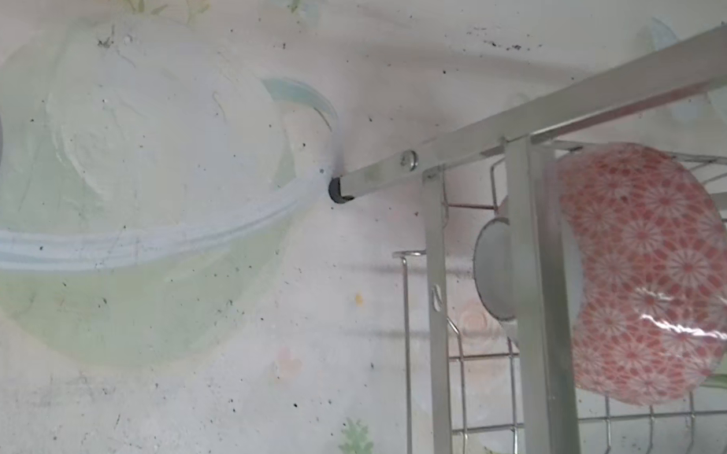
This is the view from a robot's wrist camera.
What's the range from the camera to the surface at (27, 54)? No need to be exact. 25 cm
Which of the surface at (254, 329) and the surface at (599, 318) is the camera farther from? the surface at (254, 329)
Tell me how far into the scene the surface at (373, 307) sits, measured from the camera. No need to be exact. 36 cm
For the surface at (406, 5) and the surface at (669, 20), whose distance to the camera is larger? the surface at (669, 20)
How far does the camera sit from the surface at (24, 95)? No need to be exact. 25 cm
